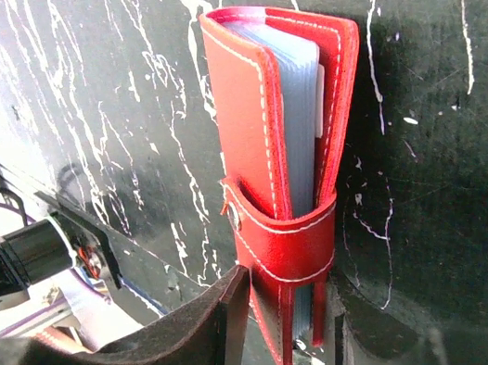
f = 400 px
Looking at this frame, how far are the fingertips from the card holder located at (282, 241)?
5cm
